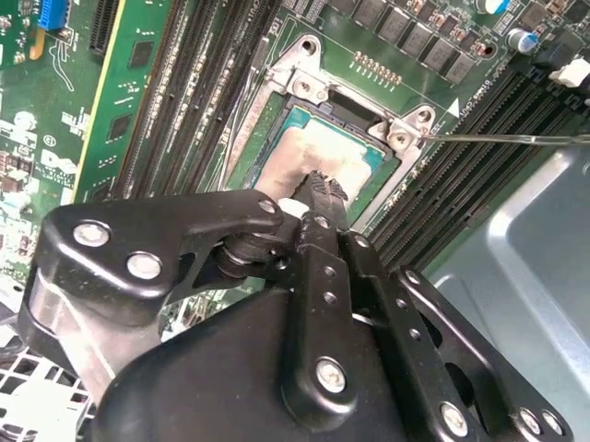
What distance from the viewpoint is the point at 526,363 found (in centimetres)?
13.9

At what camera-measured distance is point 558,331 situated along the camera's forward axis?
0.441ft

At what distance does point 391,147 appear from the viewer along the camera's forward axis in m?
0.158

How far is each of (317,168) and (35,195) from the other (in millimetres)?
138

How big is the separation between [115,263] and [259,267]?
0.164 feet

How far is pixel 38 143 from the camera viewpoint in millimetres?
161

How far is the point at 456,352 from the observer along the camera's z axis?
0.329 ft

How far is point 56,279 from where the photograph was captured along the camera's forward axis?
0.212 ft

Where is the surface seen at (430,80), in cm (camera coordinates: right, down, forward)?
(5.5, -5.5, 14.5)

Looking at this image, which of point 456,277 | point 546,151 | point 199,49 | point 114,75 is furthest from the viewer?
point 456,277

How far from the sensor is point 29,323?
0.073 m

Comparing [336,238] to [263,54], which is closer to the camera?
[336,238]

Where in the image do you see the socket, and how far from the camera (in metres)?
(358, 99), 0.148 metres

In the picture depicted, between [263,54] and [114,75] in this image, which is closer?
[114,75]

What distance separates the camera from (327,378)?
6.1cm

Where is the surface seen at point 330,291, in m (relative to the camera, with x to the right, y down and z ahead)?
(0.009, 0.017, 0.084)

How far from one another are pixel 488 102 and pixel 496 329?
9.6 cm

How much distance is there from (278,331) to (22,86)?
15.1cm
